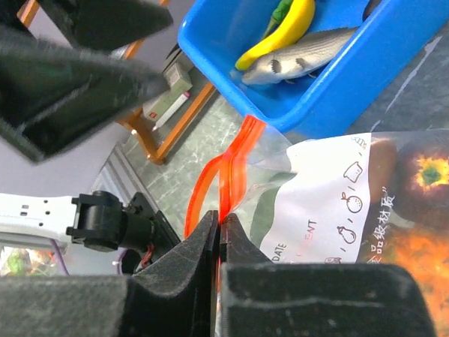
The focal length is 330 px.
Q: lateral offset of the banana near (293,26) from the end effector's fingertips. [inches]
3.6 inches right.
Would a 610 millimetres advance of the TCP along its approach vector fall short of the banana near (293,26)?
No.
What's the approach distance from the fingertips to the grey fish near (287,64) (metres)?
0.327 metres.
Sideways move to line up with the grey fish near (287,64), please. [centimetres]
7.7 centimetres right.
